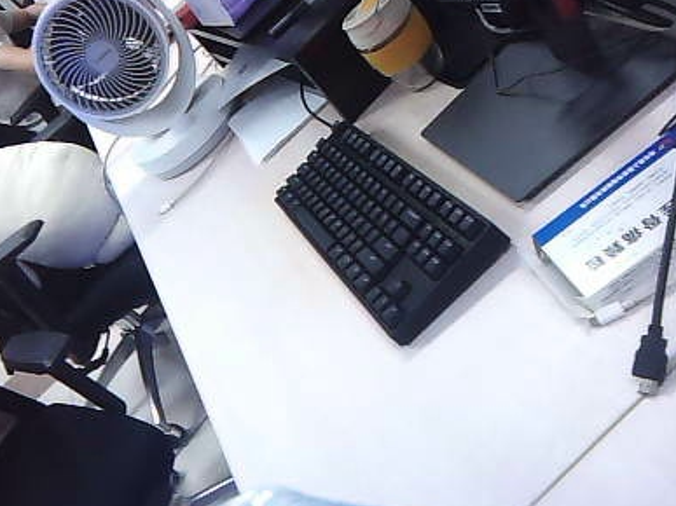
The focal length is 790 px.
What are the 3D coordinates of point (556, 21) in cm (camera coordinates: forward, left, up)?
(75.8, -21.1, 22.4)

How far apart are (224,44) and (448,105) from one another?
1.876ft

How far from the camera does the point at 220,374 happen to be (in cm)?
86.2

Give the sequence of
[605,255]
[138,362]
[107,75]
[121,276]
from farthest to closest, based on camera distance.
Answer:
[138,362]
[121,276]
[107,75]
[605,255]

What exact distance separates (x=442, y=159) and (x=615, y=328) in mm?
334

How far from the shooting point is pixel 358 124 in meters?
1.032

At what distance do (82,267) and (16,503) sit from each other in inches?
24.90

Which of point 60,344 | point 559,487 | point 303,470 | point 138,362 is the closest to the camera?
point 559,487

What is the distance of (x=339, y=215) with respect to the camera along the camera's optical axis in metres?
0.859

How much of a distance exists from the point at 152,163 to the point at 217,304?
0.425m

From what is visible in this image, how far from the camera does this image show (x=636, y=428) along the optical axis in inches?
20.53

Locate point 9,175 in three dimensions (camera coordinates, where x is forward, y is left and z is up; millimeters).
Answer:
(1919, 778, 185)

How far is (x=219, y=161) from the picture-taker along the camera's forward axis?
1245 mm

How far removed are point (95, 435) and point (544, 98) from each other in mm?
1115

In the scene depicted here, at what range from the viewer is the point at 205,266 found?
3.438 ft

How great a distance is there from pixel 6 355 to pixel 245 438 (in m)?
0.939

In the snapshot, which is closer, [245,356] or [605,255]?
[605,255]

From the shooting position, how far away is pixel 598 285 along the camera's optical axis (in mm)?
587

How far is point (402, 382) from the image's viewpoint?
0.684 m

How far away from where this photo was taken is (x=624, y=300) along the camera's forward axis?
1.918 ft

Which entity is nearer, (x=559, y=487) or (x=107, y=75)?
(x=559, y=487)

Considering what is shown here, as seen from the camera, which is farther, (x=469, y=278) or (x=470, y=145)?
(x=470, y=145)

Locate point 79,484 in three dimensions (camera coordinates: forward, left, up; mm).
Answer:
(1461, 464, -415)
